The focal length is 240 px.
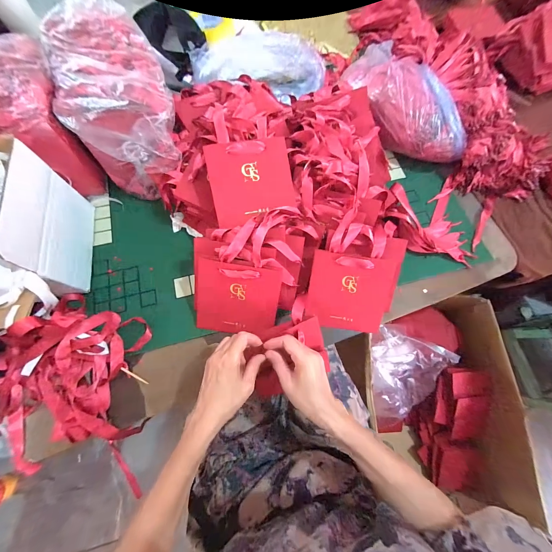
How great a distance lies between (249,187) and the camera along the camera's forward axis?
1.383 ft

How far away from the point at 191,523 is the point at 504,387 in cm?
83.5

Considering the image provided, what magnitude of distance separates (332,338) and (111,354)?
38.3cm

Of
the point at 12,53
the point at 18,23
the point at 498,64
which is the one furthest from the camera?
the point at 498,64

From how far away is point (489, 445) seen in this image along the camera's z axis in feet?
2.258

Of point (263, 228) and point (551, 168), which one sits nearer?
point (263, 228)

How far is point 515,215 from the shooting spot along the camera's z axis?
0.555 meters

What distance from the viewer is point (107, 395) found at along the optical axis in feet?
1.371

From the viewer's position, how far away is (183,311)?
0.542m

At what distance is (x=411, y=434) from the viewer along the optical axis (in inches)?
31.31

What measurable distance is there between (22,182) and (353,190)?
0.506 metres

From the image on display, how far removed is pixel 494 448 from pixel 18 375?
111.5 cm

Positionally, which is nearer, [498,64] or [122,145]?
[122,145]

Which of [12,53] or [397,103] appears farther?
[397,103]

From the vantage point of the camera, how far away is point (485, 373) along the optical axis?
0.718m

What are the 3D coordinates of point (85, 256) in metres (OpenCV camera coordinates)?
(-0.368, -0.037, 0.474)

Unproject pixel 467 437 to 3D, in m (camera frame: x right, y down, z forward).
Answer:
(0.566, 0.477, 0.723)

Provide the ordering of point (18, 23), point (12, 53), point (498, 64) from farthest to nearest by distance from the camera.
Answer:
point (498, 64)
point (18, 23)
point (12, 53)

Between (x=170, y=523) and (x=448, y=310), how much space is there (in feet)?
2.872

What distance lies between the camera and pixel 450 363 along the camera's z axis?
2.491 ft

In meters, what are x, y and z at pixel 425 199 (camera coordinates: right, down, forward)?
(0.329, -0.167, 0.538)

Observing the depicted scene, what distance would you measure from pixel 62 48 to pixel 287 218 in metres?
0.481

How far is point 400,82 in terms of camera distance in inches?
20.05
